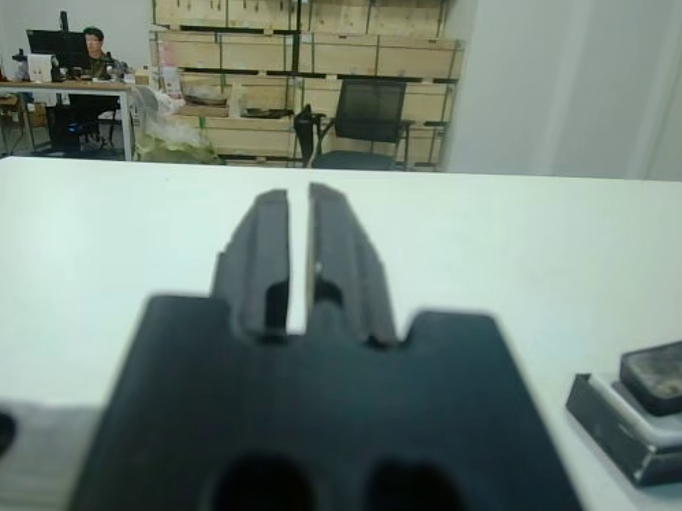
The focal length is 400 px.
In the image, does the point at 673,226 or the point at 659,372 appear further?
the point at 673,226

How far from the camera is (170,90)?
2.994 meters

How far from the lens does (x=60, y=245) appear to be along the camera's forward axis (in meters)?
0.358

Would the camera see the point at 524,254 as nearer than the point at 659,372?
No

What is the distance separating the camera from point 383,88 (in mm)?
2929

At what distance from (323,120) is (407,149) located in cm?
73.7

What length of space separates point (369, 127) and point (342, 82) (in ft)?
1.274

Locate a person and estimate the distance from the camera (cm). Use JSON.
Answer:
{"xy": [93, 43], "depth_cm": 330.4}

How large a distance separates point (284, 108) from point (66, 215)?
119.70 inches

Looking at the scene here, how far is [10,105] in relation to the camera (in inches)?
134.55

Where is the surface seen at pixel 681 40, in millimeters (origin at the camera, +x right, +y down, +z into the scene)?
(2206, -1399, 2693)

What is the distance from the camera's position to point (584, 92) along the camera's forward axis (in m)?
2.878

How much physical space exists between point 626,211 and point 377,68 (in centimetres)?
286.9

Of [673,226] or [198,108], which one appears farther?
[198,108]

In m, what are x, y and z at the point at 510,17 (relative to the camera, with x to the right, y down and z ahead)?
(1.136, -1.605, 2.731)

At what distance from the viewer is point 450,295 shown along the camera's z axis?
1.120 feet

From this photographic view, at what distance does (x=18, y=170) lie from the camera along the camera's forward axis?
0.572 m

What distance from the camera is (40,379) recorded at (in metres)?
0.211
